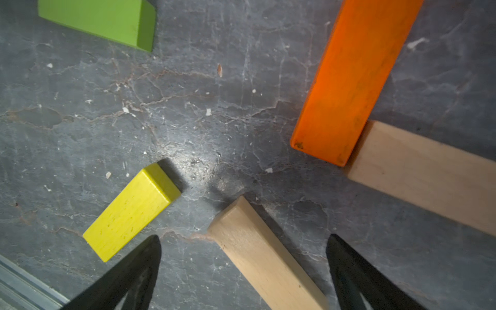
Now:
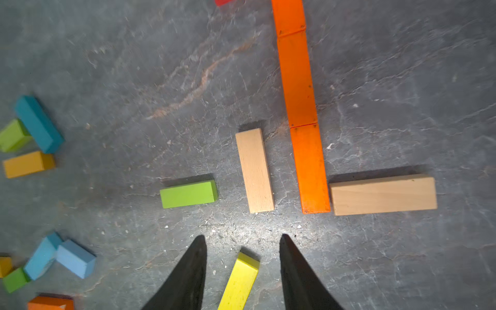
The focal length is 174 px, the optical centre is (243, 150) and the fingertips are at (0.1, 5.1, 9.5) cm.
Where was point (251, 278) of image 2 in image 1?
[155, 208]
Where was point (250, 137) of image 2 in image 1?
out of view
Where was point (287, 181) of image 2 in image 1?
[291, 78]
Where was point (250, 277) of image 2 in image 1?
[154, 206]
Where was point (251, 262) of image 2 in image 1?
[166, 185]
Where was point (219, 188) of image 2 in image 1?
[160, 33]
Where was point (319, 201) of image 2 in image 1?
[336, 139]
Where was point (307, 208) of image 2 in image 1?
[303, 141]
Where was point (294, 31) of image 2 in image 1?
out of view
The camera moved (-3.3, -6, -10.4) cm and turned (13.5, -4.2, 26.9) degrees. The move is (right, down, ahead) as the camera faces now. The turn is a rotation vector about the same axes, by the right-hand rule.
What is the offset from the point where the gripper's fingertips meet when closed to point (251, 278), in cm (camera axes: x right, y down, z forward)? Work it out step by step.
Same point in image 1: (155, 208)
Lens distortion: small
Without the rotation = (155, 208) rotated by (-13.5, 4.2, -26.9) degrees = (208, 291)
Disparity in x = 208 - 251 = -43 px
Pixels from centre = 208 - 243 = -35 px
Depth = (focal length * move right - pixels from centre * move ahead) / disparity = (174 * (-3.3) - (-35) * (-10.4)) / (-43) = (-574.2 - 364) / (-43) = -938.2 / (-43) = 21.8 cm
Right of the camera: about 1.0 cm
Down from the camera: about 15.0 cm
From the fingertips = (right, down, depth) - fingertips = (1.0, 15.0, 21.8) - (0.1, 5.1, 9.5) = (0.9, 9.9, 12.3) cm
Would closing now pinch that exact spot? no
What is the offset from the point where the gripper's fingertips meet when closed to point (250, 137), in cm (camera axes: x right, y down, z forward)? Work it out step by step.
Same point in image 1: out of view, so can't triangulate
Estimated depth: about 20.3 cm
Right of the camera = (x - centre x) * depth / focal length = (250 - 243) * 20.3 / 174 = 0.8 cm
Down from the camera = (y - centre y) * depth / focal length = (137 - 150) * 20.3 / 174 = -1.5 cm
From the fingertips = (right, down, depth) - fingertips = (0.8, -1.5, 20.3) - (0.1, 5.1, 9.5) = (0.7, -6.6, 10.8) cm
Would closing now pinch that exact spot? no
